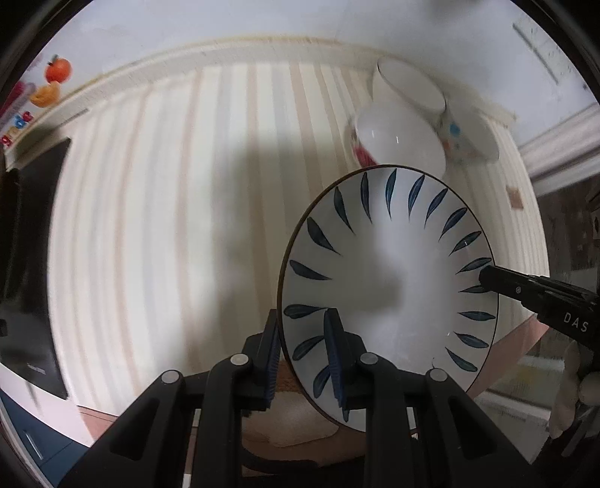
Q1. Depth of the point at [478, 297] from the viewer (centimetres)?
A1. Measured from the camera, the point at [478, 297] is 16.2 centimetres away.

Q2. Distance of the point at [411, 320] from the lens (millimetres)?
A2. The camera sees the point at [411, 320] at a depth of 174 millimetres.

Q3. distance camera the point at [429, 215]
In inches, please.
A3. The distance from the camera to the point at [429, 215] is 6.9 inches.

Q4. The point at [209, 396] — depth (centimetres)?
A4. The z-distance from the camera to the point at [209, 396] is 5.7 centimetres.

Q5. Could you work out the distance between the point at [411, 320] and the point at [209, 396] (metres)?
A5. The 3D distance between the point at [411, 320] and the point at [209, 396] comes to 0.169 metres.

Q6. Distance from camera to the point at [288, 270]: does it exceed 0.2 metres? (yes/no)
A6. no

